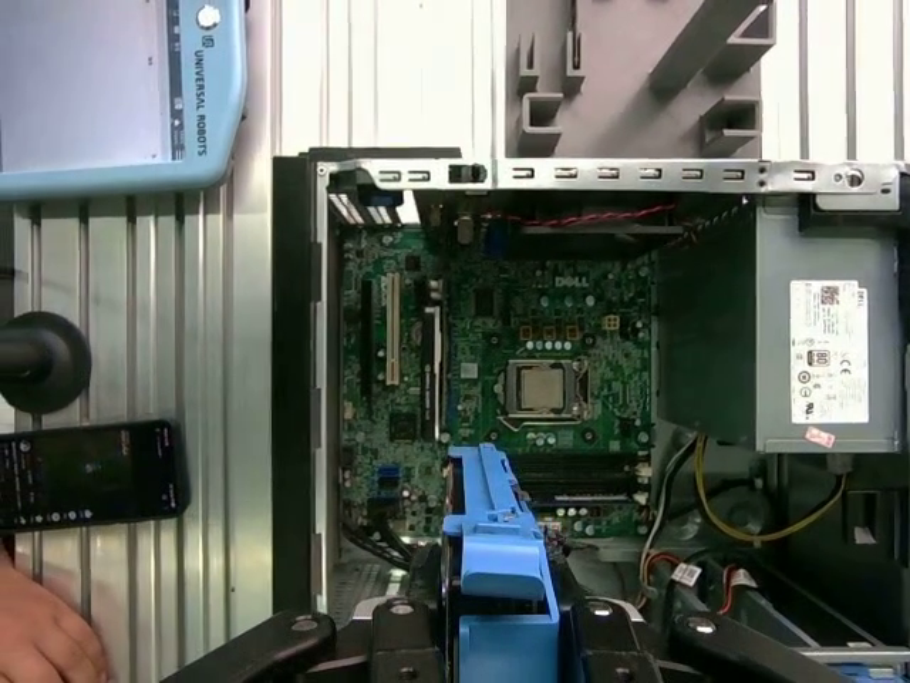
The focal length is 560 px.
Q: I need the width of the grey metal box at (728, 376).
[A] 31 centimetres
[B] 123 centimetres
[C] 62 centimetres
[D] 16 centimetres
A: D
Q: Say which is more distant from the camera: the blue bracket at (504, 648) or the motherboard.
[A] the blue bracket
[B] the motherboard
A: B
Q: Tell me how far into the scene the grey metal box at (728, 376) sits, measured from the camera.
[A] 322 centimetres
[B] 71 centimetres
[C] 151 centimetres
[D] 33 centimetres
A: D
